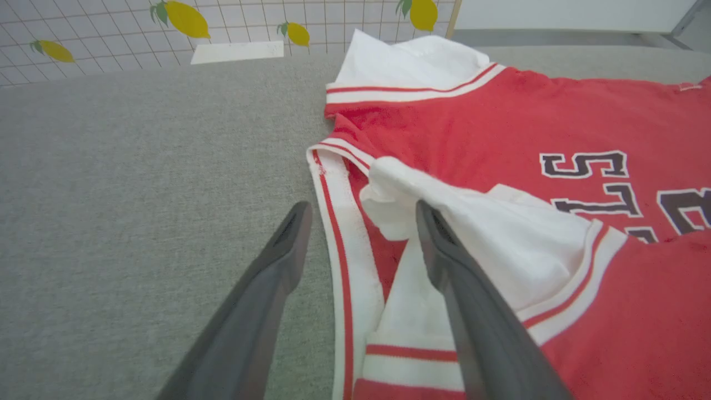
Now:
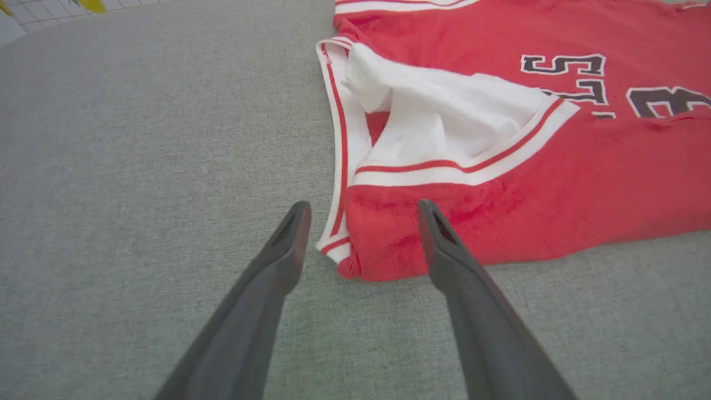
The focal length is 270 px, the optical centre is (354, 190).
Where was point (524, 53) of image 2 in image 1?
[541, 151]
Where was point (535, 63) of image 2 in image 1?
[556, 164]
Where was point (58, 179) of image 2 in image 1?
out of view
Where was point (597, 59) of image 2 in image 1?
[618, 156]
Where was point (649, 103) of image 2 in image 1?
[681, 210]
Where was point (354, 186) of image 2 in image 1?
[366, 386]
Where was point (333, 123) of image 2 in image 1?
[329, 257]
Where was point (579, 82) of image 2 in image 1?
[606, 187]
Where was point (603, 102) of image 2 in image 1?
[637, 213]
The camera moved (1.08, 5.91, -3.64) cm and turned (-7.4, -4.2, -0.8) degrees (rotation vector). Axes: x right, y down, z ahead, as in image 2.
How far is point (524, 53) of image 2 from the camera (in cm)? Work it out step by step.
Same point in image 1: (541, 151)
Lens distortion: small
Without the rotation = (541, 151) rotated by (7.4, 4.2, 0.8) degrees = (579, 114)
Disparity in y = 114 - 53 = 61 px
Pixels from centre = 114 - 190 = -76 px
Depth = (focal length × move down - pixels from centre × move ahead) / disparity = (270 × 5.91 - (-76) × (-3.64)) / 61 = (1595.7 - 276.64) / 61 = 1319.06 / 61 = 21.6 cm
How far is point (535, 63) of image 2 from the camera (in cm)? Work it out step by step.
Same point in image 1: (556, 164)
Lens distortion: small
Without the rotation = (556, 164) rotated by (7.4, 4.2, 0.8) degrees = (594, 129)
Disparity in y = 129 - 63 = 66 px
Pixels from centre = 129 - 190 = -61 px
Depth = (focal length × move down - pixels from centre × move ahead) / disparity = (270 × 5.91 - (-61) × (-3.64)) / 66 = (1595.7 - 222.04) / 66 = 1373.66 / 66 = 20.8 cm
